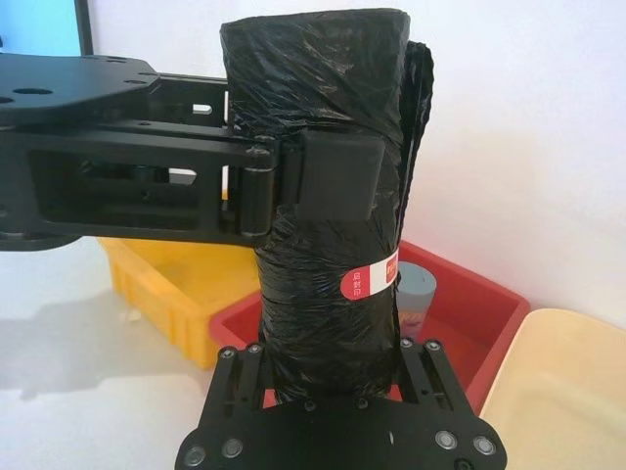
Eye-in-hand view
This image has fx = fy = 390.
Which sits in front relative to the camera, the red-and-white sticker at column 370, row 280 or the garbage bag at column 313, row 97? Looks like the garbage bag.
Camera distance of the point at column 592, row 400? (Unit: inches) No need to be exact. Depth: 13 inches.
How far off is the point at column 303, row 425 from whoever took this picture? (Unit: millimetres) Roughly 109 millimetres.
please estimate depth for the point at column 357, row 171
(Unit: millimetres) It's about 96 millimetres away.
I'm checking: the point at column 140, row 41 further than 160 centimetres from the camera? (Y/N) N
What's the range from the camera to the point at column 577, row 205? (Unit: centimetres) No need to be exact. The camera is 32 centimetres from the point at column 577, row 205.
